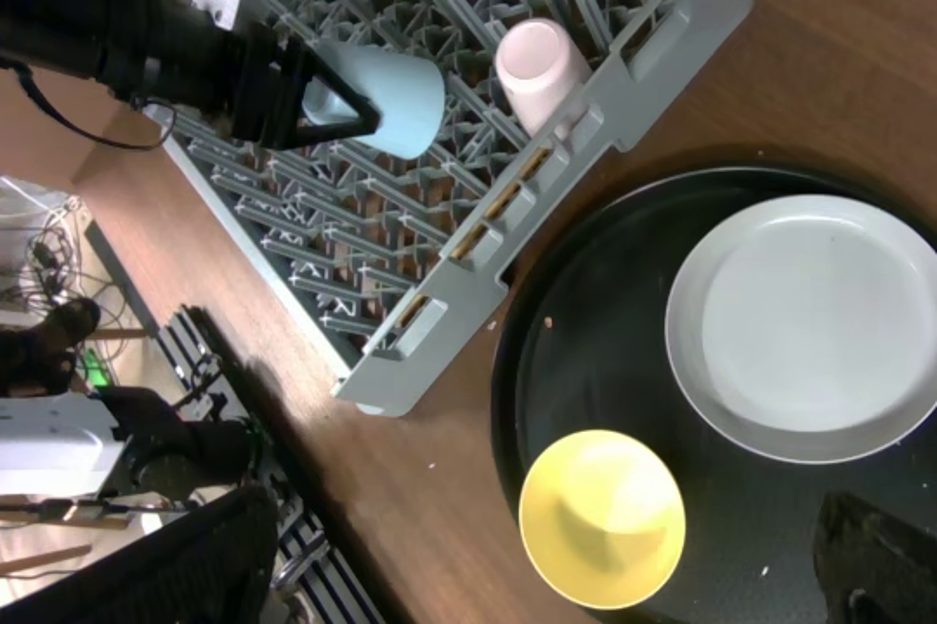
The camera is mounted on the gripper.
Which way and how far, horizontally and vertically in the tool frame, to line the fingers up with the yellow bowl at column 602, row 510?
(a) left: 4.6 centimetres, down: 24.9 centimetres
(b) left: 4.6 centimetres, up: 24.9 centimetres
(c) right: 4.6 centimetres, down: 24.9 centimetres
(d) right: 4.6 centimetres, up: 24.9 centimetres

c

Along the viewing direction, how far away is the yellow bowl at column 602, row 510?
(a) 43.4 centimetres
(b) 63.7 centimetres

a

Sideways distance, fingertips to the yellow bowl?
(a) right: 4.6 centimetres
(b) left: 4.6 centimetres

a

